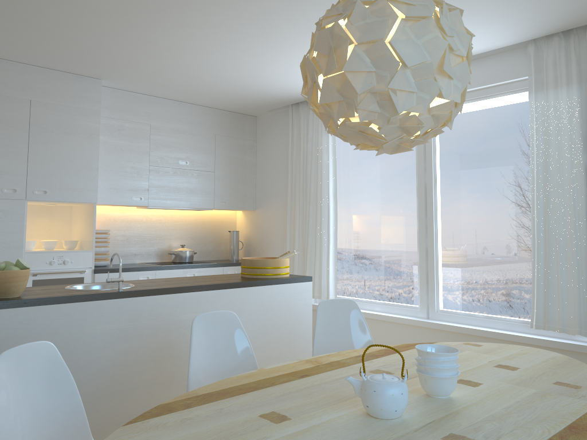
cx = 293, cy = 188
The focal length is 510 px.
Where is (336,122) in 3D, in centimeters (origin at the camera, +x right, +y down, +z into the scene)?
(15, -24, 183)

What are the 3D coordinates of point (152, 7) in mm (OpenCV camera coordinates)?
(-890, -1141, 3210)

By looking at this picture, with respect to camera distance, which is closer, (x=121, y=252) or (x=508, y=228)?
(x=508, y=228)

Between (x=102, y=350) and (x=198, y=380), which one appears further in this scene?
(x=102, y=350)

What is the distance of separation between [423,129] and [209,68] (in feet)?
9.84

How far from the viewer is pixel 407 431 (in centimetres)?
144

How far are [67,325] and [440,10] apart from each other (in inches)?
92.6

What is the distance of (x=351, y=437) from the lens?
4.57 feet

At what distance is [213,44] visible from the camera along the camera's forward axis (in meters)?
3.85

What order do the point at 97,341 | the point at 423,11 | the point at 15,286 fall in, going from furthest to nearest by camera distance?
the point at 97,341
the point at 15,286
the point at 423,11

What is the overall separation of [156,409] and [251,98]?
413cm

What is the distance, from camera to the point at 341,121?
1.84m

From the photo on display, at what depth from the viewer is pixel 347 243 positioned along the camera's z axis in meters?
5.15

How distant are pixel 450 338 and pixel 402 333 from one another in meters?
0.47

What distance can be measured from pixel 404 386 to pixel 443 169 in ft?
10.2

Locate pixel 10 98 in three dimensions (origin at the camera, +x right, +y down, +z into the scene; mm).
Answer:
(-2339, -742, 4194)

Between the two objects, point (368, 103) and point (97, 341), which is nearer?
point (368, 103)

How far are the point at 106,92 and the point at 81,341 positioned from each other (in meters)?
2.93

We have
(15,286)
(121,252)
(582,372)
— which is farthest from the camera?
(121,252)

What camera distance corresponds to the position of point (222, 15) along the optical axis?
3.33 m

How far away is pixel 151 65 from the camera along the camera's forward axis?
4.32 m

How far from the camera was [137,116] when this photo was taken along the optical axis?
5.17 metres

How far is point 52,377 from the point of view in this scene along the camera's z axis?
1.83 meters
